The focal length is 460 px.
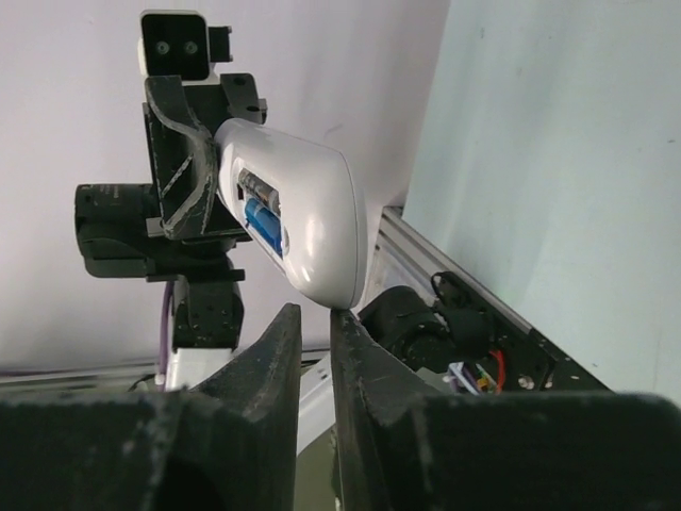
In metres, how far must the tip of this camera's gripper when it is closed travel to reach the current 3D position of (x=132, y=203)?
0.24

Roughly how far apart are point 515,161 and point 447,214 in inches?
5.31

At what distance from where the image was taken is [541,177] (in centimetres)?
47.4

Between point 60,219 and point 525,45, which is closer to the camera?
point 525,45

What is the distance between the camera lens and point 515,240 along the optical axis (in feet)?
1.67

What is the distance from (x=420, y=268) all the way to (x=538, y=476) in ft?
2.18

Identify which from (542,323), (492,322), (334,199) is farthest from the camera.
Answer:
(492,322)

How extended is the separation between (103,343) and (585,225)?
70.4cm

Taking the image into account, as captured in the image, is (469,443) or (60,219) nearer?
(469,443)

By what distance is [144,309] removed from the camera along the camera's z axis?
727 mm

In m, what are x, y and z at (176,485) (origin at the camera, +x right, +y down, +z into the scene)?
(-0.011, 0.016, 0.031)

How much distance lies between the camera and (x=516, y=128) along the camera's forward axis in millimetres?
505

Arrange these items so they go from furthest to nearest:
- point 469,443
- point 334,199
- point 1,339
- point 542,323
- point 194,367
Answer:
point 1,339 > point 542,323 > point 194,367 > point 334,199 > point 469,443

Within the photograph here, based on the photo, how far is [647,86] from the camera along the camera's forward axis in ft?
1.23

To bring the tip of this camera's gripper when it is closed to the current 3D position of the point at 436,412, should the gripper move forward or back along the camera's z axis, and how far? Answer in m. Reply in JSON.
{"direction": "back", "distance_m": 0.115}

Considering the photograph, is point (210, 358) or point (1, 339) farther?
point (1, 339)

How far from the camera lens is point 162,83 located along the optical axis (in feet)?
0.88

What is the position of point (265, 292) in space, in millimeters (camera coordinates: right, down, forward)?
(-132, 64, 797)

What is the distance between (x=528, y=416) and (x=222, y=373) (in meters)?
0.07

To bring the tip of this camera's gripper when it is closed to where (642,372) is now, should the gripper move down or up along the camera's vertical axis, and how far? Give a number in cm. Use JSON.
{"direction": "down", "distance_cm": 7.6}

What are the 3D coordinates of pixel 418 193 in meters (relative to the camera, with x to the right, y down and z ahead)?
(0.116, -0.093, 0.693)

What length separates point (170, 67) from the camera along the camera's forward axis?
29.7cm

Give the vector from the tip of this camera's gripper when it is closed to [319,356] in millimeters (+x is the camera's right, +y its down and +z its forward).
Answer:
(-32, 169, 701)

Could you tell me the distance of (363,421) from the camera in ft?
0.18

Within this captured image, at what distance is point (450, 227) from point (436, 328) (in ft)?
0.62

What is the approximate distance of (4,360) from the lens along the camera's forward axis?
68.4cm

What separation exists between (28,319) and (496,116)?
71.7cm
